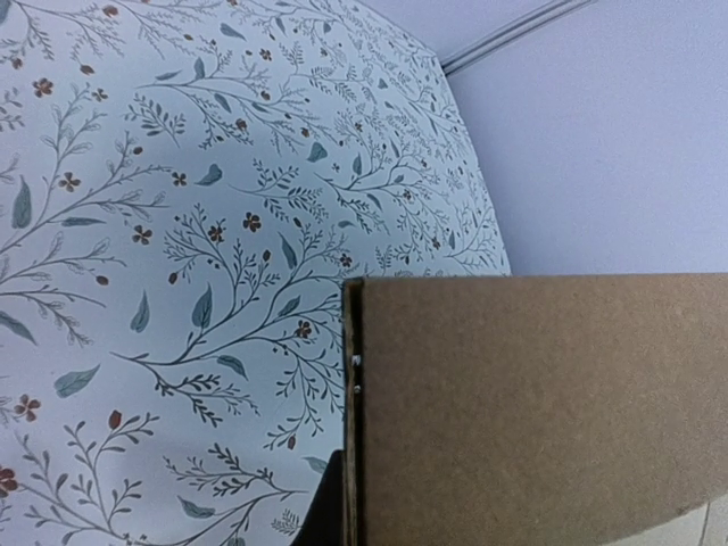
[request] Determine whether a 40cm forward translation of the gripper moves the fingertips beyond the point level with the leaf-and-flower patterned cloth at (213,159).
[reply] yes
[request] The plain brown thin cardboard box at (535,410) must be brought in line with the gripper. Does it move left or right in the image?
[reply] left
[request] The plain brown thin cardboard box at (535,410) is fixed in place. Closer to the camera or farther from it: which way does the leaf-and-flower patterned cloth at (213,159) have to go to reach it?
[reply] closer
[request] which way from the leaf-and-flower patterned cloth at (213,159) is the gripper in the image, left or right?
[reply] right
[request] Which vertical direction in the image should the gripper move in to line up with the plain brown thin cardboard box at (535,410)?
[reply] up
